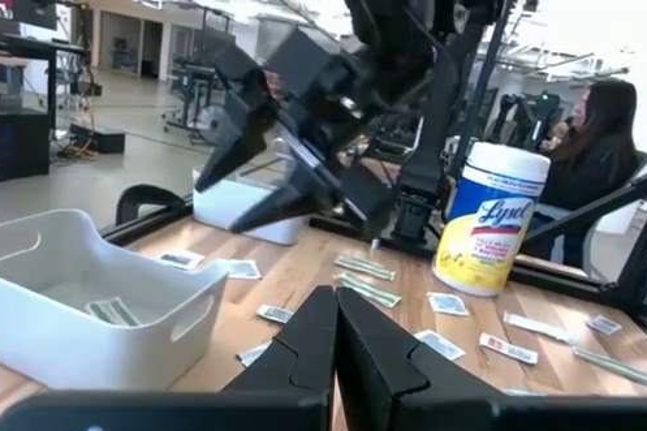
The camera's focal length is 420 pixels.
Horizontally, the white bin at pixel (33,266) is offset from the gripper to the left.
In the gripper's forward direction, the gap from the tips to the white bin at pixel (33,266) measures 10.5 inches.
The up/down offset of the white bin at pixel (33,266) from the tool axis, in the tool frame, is 4.0 inches down.
